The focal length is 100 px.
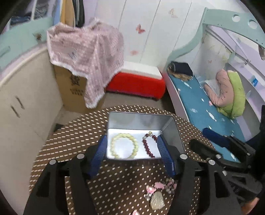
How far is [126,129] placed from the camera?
0.251m

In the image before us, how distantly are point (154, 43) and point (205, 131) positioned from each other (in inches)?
55.02

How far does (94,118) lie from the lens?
0.256 metres

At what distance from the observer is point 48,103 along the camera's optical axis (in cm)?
70.4

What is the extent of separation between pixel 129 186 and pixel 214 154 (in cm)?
16.5

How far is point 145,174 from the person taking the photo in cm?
18.9

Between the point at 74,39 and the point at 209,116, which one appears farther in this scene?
the point at 209,116

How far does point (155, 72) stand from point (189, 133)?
111.6 centimetres

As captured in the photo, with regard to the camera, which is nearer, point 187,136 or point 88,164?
point 88,164

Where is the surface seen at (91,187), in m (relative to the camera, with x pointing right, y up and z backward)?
(-0.082, -0.151, -0.146)

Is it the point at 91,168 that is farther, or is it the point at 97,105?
the point at 97,105

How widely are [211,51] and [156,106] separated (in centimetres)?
134.9

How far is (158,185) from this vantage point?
16.9 centimetres

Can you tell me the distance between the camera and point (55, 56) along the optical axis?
0.541 meters

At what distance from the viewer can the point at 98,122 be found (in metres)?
0.252

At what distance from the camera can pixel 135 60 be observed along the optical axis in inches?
53.69

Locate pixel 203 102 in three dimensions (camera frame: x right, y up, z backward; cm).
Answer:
(82.3, 9.8, -100.1)
